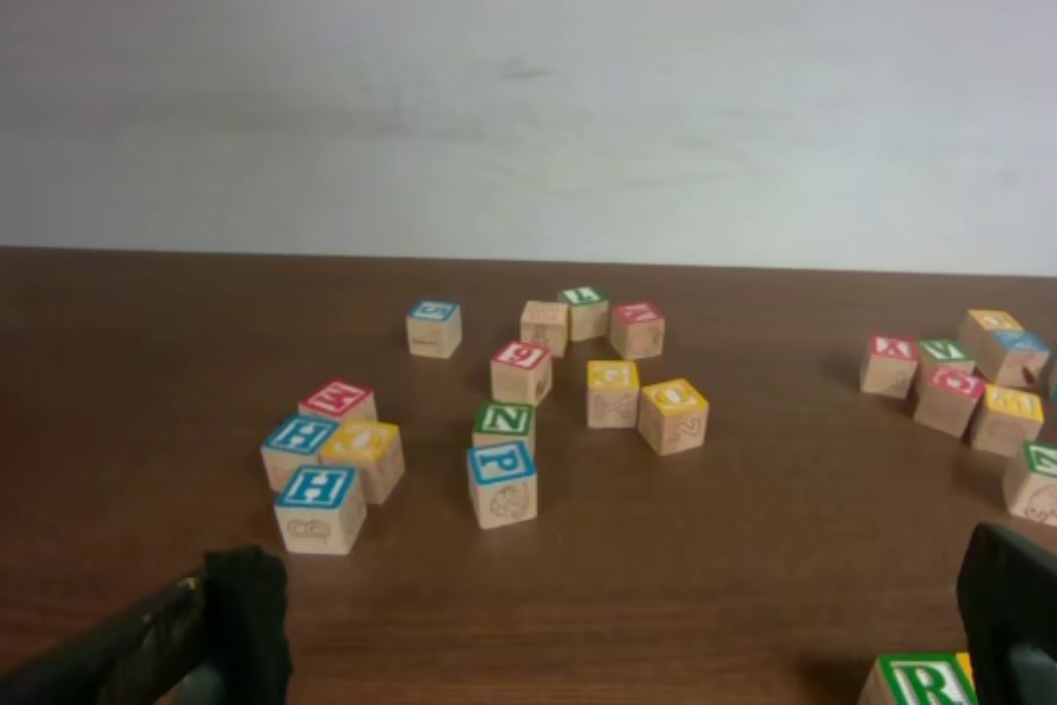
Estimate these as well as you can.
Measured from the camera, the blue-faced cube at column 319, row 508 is 29.3 cm away.
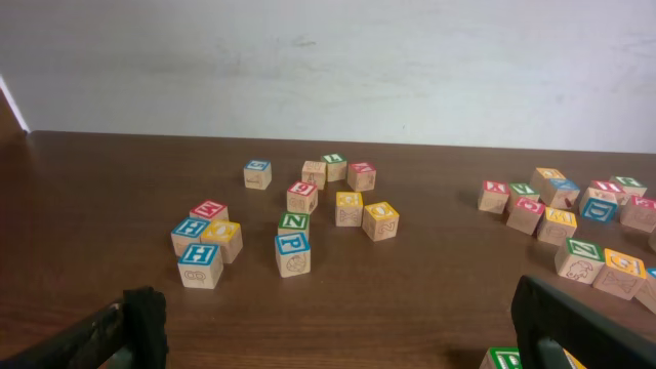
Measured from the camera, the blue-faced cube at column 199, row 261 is 30.0 cm away.
